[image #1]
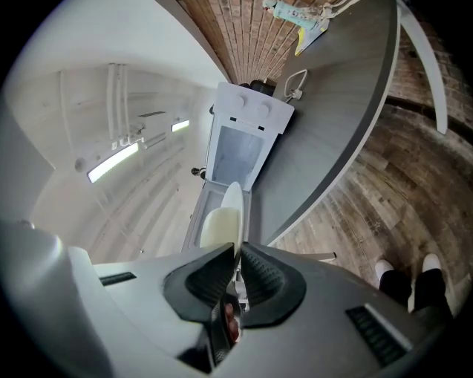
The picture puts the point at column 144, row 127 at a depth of 181.6 centimeters.
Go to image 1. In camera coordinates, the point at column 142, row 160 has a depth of 278.0 centimeters.
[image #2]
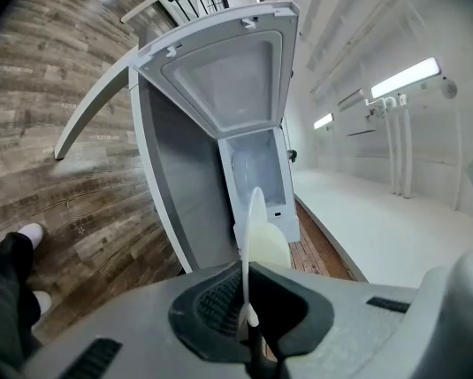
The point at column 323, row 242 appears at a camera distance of 109.7 centimeters.
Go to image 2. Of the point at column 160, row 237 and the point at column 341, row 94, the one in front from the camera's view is the point at column 160, row 237.
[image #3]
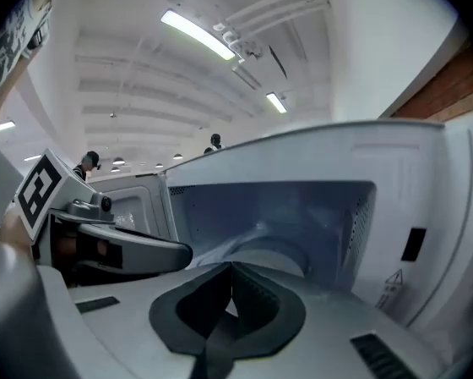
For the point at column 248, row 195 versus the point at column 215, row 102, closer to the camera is the point at column 248, row 195.
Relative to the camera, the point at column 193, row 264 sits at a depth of 24.8 centimeters.
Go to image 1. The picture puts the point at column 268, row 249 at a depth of 8.8 centimeters.
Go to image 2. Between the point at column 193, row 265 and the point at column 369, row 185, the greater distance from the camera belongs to the point at column 369, row 185.
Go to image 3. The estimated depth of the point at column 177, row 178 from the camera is 20.2 centimeters.
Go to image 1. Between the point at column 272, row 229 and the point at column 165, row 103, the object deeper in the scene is the point at column 165, row 103.
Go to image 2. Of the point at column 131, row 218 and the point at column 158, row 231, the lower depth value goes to the point at column 131, row 218.
